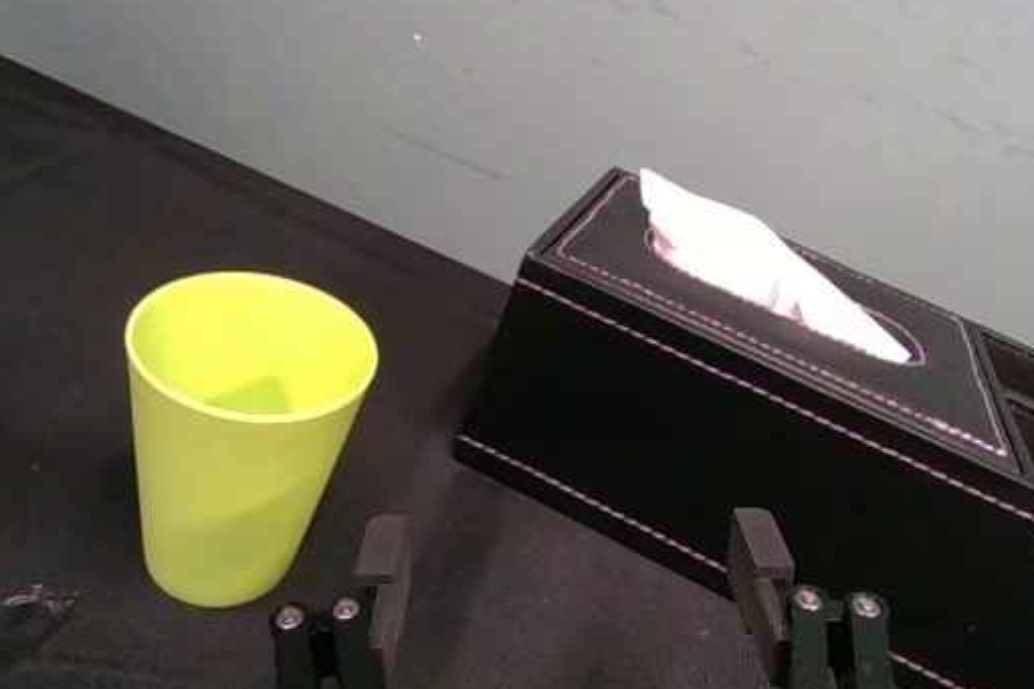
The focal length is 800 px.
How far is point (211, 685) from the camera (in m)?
0.21
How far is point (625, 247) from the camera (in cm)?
29.9
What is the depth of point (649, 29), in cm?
61.5
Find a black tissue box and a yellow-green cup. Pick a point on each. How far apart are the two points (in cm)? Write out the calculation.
Black tissue box: at (970, 481), depth: about 24.3 cm
Yellow-green cup: at (253, 368), depth: about 24.2 cm
Difference in the image plane: about 22.2 cm
Depth difference = 24.3 - 24.2 = 0.1 cm
Distance = sqrt(difference in the image plane^2 + depth difference^2) = sqrt(22.2^2 + 0.1^2) = 22.2 cm
